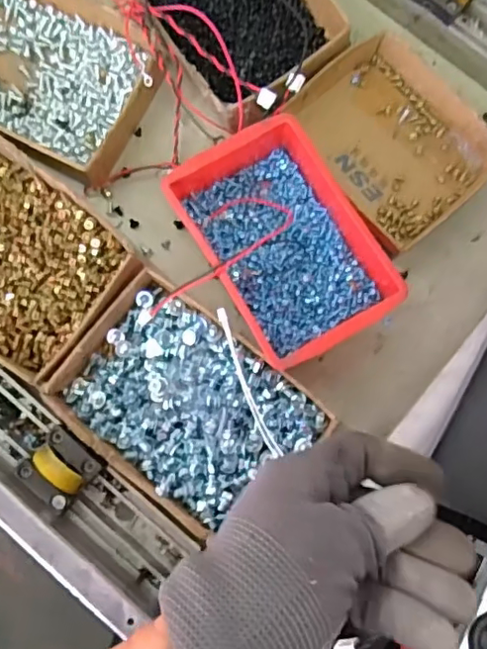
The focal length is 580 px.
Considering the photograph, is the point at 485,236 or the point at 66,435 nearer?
the point at 66,435

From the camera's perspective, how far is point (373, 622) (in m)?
0.240

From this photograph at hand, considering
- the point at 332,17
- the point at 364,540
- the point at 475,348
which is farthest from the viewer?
the point at 332,17

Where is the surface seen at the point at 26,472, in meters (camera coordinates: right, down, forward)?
(-0.177, 0.120, 0.470)

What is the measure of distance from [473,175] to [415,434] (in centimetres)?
26.3

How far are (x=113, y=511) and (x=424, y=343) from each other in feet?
1.046

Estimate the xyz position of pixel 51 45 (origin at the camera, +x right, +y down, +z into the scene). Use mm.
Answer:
(-188, -274, 569)

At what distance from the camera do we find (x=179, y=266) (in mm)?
550

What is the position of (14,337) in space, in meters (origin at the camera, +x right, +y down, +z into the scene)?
(-0.197, 0.012, 0.499)

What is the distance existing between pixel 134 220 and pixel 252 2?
243 millimetres

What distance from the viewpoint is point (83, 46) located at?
56.5 cm

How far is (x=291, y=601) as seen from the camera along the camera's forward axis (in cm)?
20.5

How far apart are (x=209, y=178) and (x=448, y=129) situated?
235 millimetres

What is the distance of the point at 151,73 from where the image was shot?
1.748 ft

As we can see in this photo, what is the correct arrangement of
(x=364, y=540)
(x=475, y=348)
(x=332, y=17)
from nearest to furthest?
(x=364, y=540) < (x=475, y=348) < (x=332, y=17)

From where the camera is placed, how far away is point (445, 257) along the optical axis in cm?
54.9

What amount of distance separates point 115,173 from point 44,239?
10.3 cm

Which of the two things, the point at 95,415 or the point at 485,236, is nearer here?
the point at 95,415

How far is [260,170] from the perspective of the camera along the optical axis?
1.805 ft

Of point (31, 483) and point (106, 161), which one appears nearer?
point (31, 483)

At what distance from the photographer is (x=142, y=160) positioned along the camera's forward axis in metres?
0.565

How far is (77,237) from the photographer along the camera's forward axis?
50.8cm

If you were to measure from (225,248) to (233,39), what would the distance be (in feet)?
0.695
